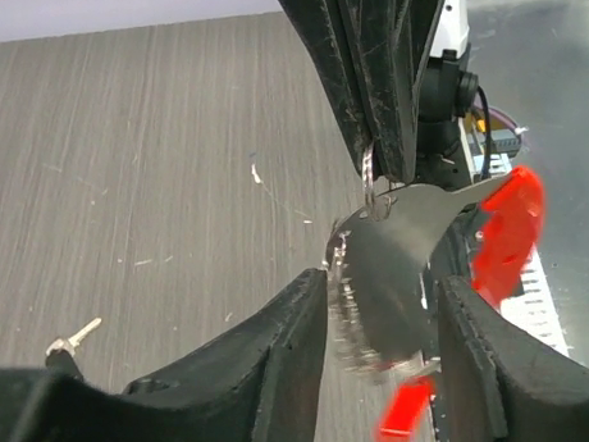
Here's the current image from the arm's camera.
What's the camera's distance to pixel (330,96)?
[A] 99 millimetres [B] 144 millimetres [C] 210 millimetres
[B] 144 millimetres
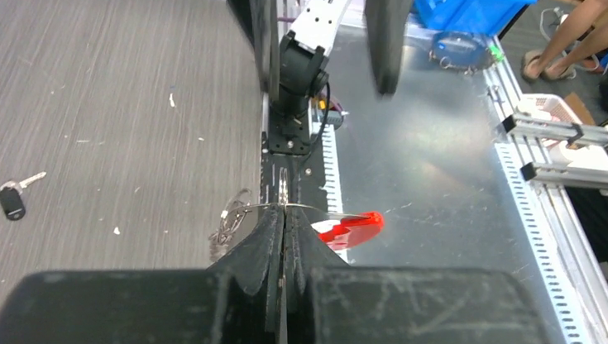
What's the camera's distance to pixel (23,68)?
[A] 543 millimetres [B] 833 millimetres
[A] 543 millimetres
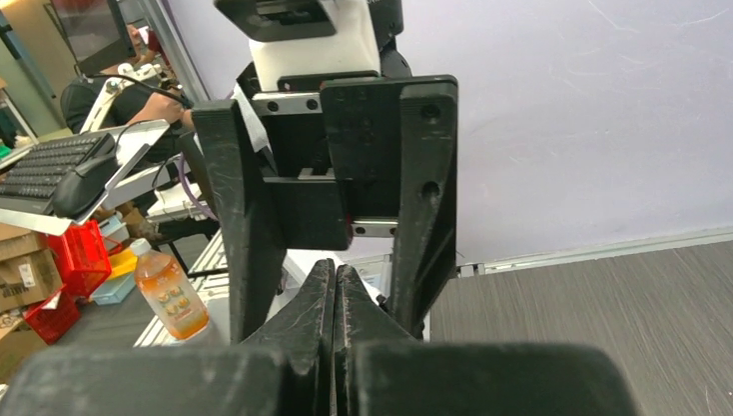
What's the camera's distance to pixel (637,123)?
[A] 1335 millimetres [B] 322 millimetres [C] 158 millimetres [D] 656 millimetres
[D] 656 millimetres
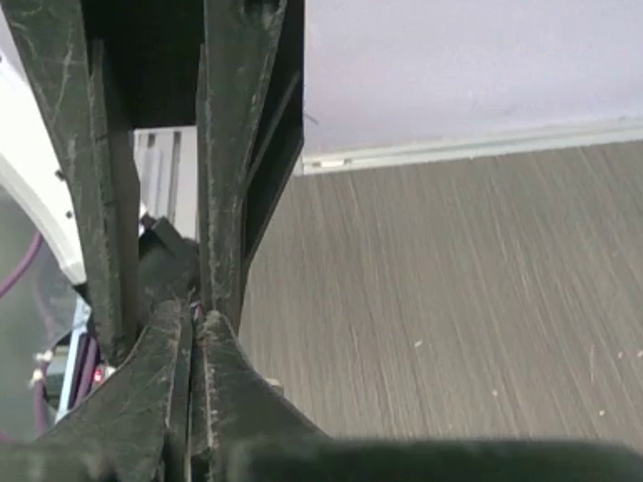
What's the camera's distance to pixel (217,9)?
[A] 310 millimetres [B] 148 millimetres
[B] 148 millimetres
